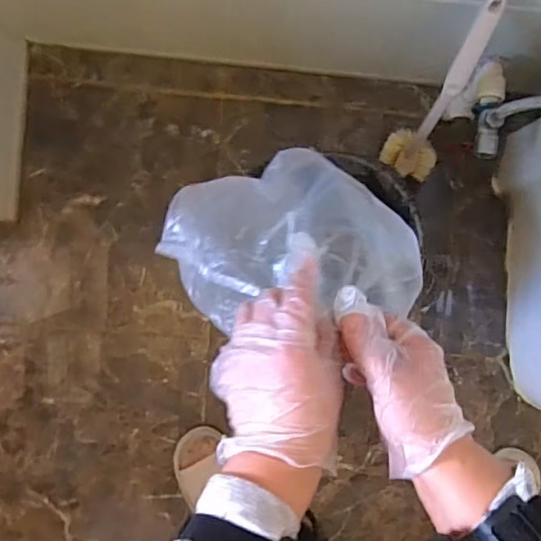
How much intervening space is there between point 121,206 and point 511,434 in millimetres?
783

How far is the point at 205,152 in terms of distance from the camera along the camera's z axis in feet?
3.237

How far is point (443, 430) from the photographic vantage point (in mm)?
373

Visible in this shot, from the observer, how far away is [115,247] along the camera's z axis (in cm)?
99.5

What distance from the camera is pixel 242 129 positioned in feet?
3.190

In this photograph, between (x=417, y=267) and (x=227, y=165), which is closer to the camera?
(x=417, y=267)

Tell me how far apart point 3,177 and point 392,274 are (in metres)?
0.674

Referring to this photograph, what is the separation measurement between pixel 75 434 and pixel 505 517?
0.838m

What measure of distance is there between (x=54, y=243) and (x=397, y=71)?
1.988ft

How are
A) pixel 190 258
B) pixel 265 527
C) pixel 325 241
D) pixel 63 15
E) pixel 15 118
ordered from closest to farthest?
pixel 265 527 → pixel 325 241 → pixel 190 258 → pixel 63 15 → pixel 15 118

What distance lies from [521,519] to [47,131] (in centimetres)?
89.3

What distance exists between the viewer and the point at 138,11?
0.851 m

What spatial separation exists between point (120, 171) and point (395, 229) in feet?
1.926

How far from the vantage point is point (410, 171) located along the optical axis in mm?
916

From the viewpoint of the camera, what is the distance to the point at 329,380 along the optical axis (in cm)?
40.6

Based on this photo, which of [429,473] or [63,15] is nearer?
[429,473]

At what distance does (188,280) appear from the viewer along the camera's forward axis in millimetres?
553

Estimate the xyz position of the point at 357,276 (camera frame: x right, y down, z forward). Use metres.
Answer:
(0.072, 0.005, 0.473)

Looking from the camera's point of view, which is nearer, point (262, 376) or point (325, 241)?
point (262, 376)

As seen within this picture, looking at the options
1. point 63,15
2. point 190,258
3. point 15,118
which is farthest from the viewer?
point 15,118

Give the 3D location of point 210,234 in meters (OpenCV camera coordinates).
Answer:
(-0.051, -0.030, 0.514)

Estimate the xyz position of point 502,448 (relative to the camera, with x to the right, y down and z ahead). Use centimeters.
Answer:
(41.4, 31.7, 98.3)

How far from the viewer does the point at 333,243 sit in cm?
45.3
